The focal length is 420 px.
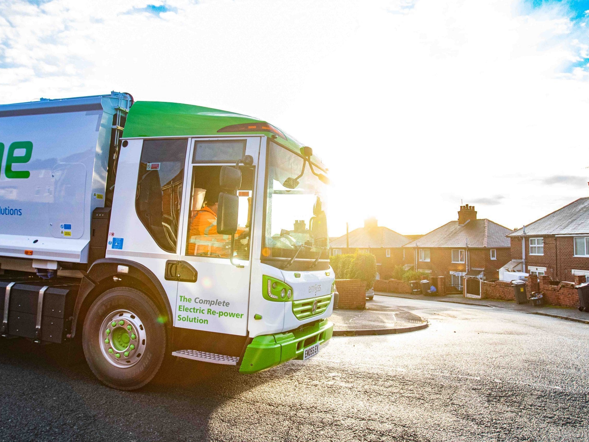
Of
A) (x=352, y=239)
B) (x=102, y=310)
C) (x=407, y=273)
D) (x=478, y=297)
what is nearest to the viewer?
(x=102, y=310)

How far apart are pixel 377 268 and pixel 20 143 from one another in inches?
1983

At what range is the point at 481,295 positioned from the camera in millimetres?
29448

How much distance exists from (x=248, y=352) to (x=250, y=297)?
1.64 ft

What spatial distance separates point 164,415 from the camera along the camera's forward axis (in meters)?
3.81

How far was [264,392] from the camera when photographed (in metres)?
4.59

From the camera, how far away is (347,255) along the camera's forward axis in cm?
2519

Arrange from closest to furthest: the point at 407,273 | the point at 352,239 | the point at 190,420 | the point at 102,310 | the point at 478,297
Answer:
the point at 190,420 → the point at 102,310 → the point at 478,297 → the point at 407,273 → the point at 352,239

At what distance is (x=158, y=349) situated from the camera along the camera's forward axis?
13.8 feet

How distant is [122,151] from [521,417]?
16.7ft

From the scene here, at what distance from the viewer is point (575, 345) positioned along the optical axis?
8603 mm

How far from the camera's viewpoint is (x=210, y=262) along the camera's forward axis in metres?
4.21

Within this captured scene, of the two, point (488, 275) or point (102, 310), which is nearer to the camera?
point (102, 310)

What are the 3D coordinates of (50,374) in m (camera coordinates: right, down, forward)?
(-2.82, 1.78, 4.88)

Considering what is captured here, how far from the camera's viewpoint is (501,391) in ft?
16.2

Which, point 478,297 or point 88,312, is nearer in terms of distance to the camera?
point 88,312

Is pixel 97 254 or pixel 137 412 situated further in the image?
pixel 97 254

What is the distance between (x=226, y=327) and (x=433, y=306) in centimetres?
2094

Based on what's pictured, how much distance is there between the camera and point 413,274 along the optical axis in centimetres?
3674

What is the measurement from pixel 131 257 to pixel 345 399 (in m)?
2.75

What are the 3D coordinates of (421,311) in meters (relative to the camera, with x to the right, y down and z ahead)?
(5.42, 3.86, 17.65)

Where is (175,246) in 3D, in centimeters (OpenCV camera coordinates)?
(-124, 26, 438)

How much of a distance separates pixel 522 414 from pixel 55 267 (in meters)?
5.46
